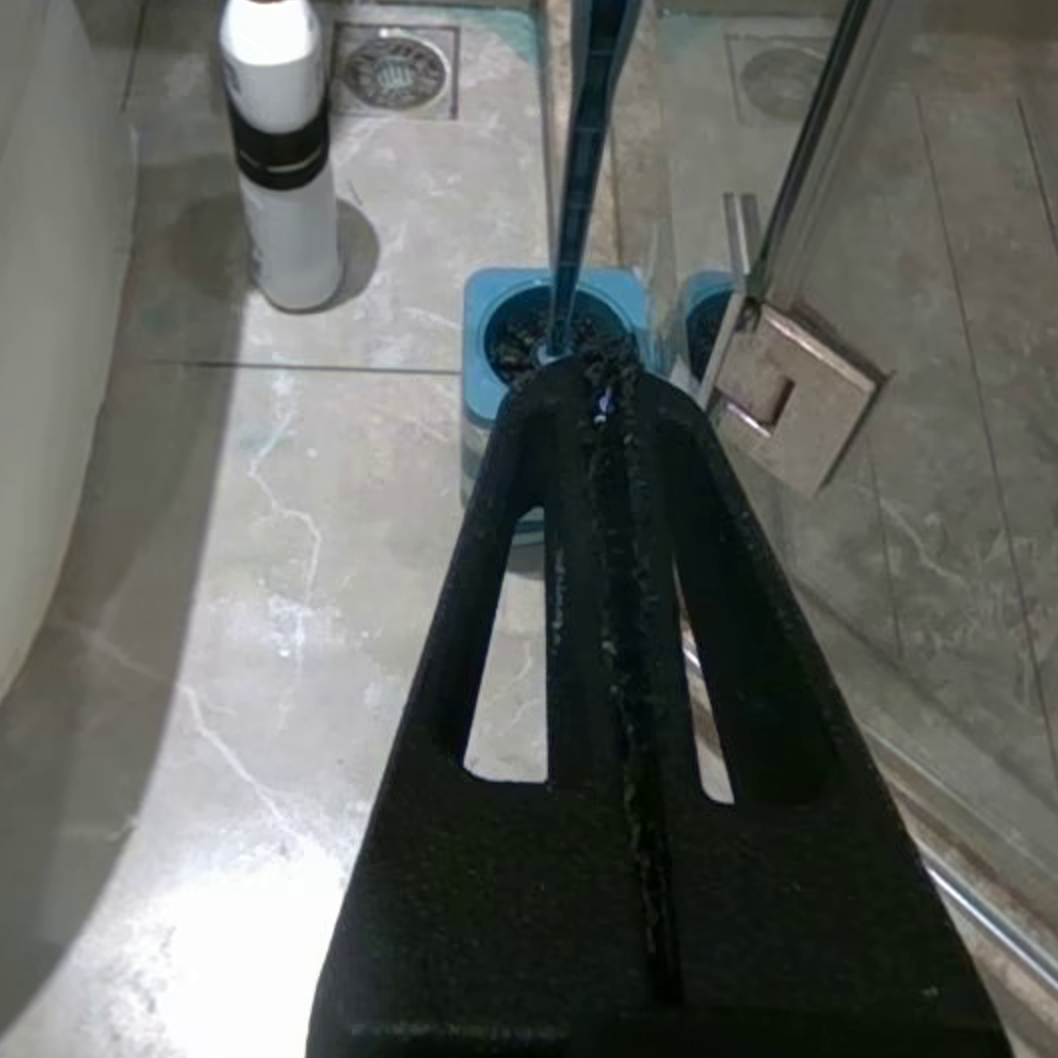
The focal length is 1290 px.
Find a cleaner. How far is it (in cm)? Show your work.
Location: (279, 123)
Endpoints: (231, 124), (329, 113)
Size in the image = √((329 - 231)² + (124 - 113)²) = 99 px
Actual size ≈ 5.7 cm
Distance from the camera = focal length × actual size / size in the image = 1290 × 5.7 / 99 = 74.3 cm
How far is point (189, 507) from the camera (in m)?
0.820
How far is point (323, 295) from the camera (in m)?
0.886
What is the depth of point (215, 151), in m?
0.976
